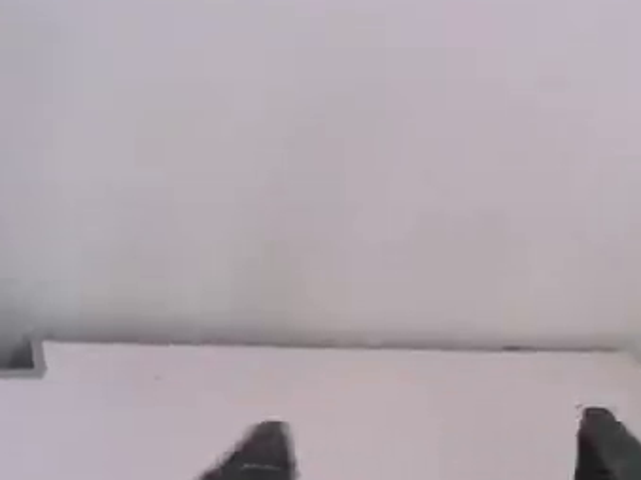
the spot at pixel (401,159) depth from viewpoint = 23.2 inches.
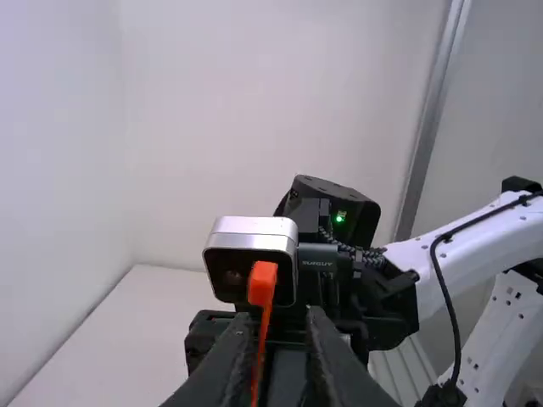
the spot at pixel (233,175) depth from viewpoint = 36.8 inches.
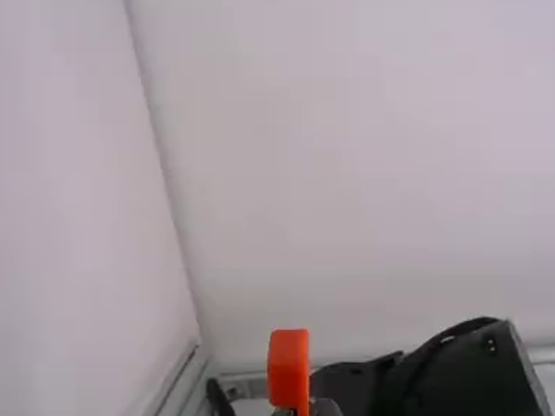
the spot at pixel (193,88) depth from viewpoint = 36.8 inches.
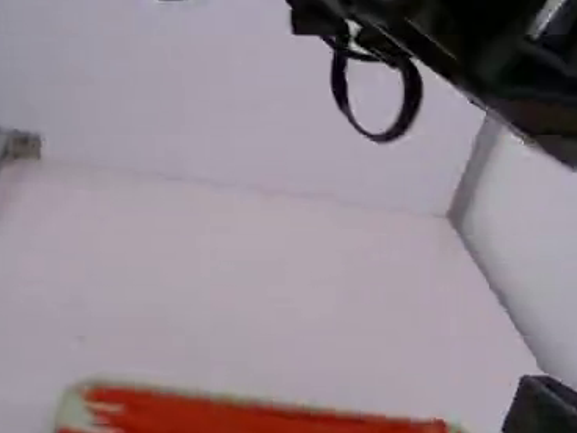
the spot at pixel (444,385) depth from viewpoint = 25.6 inches.
